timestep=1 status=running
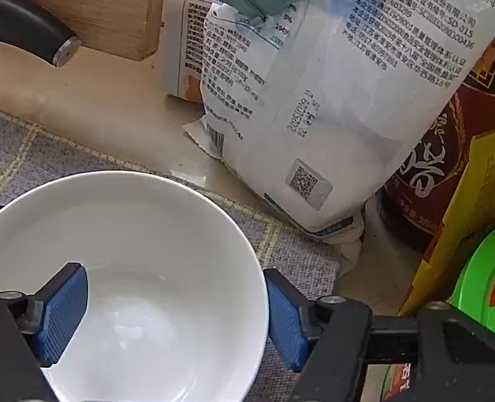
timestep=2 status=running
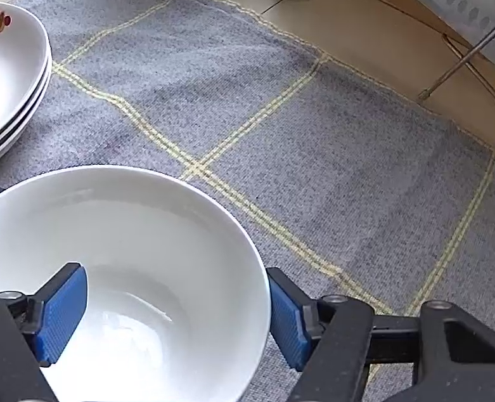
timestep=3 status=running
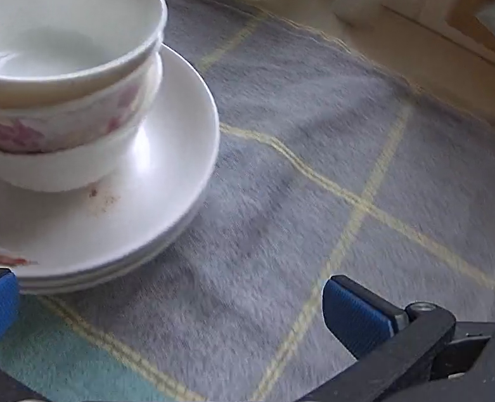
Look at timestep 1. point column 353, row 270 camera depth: 0.219 m.
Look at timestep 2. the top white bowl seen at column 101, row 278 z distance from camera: 0.161 m.
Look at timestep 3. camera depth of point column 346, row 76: 0.357 m.
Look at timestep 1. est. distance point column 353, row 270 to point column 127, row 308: 0.109 m.
